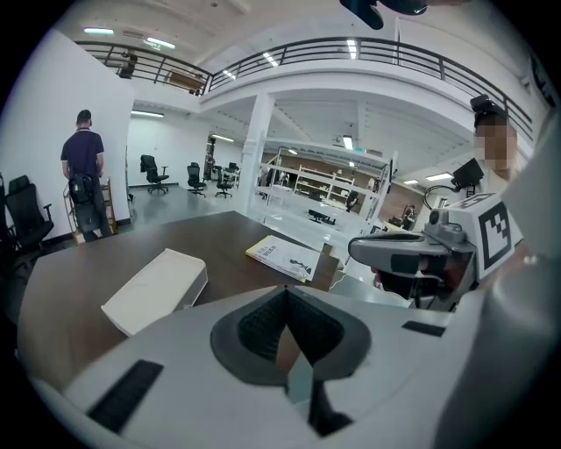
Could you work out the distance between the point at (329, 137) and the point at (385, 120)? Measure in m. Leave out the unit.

2.19

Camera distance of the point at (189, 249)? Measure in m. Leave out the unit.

0.46

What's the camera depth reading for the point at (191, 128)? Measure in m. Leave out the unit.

3.29

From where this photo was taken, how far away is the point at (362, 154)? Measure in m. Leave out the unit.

1.35

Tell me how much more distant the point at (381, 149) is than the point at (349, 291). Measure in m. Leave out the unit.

1.65

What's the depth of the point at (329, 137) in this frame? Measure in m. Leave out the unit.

3.76

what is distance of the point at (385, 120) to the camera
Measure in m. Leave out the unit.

1.79

